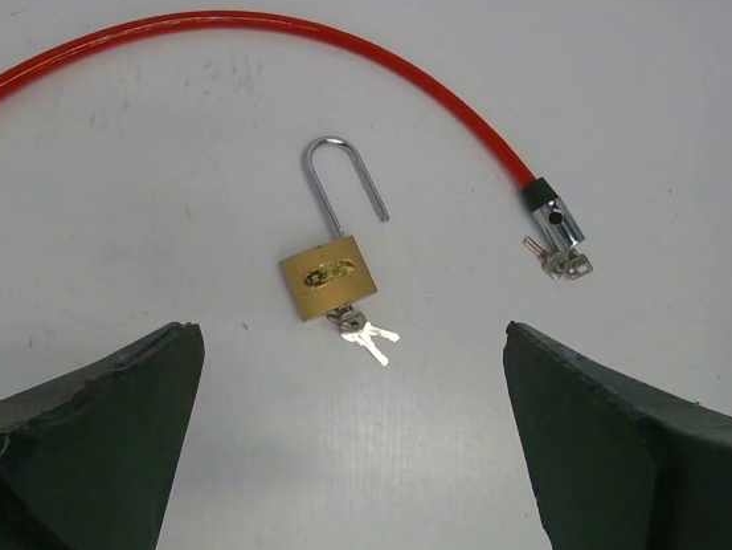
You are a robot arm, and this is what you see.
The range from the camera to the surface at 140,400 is 10.8 centimetres.
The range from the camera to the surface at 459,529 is 35.1 centimetres.
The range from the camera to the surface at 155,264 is 34.6 centimetres.
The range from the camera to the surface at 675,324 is 43.5 centimetres.
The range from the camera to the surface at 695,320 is 44.1 centimetres.
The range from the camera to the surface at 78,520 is 8.4 centimetres.
